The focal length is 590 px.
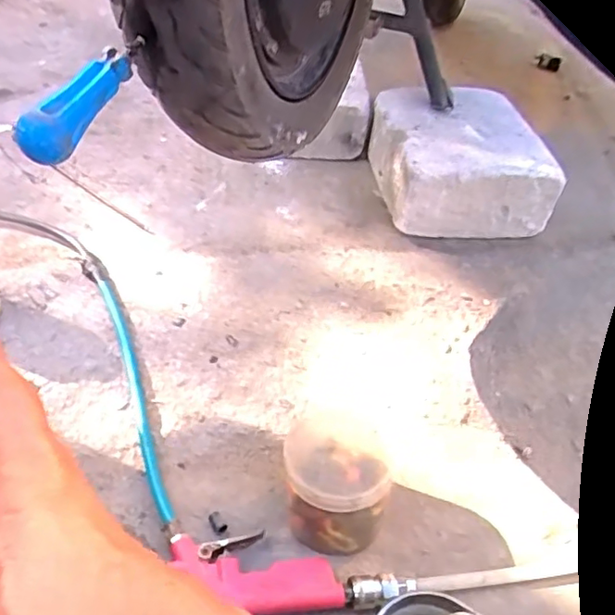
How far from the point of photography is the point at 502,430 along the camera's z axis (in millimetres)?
554

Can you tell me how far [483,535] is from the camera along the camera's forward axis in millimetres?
478

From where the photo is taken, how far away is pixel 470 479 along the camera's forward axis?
1.689 ft

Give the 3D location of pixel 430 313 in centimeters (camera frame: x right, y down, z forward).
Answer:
(13.5, 0.7, 64.7)

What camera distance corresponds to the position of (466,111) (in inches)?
30.76

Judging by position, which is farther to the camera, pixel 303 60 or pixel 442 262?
pixel 442 262

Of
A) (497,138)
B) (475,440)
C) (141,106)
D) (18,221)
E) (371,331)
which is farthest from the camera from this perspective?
(141,106)

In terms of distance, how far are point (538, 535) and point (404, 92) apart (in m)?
0.601

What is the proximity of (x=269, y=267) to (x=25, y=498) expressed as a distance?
1.641 feet

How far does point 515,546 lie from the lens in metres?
0.468

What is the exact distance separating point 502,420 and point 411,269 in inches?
8.26

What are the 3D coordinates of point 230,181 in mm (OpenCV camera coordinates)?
(-103, -168, 782)

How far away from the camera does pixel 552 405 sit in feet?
1.891

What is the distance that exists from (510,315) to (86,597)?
56.8 centimetres

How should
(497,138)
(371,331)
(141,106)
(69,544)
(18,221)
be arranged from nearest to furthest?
(69,544) < (371,331) < (18,221) < (497,138) < (141,106)

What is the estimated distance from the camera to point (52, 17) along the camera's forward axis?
1.113 m

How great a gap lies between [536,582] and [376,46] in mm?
982

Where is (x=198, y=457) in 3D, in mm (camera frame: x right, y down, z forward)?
(-94, 129, 507)

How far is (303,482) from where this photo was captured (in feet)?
1.360

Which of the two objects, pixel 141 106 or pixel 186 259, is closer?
pixel 186 259

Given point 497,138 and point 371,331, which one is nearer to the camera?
point 371,331

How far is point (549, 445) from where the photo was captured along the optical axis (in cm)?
54.6

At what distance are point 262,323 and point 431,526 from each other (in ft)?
0.838
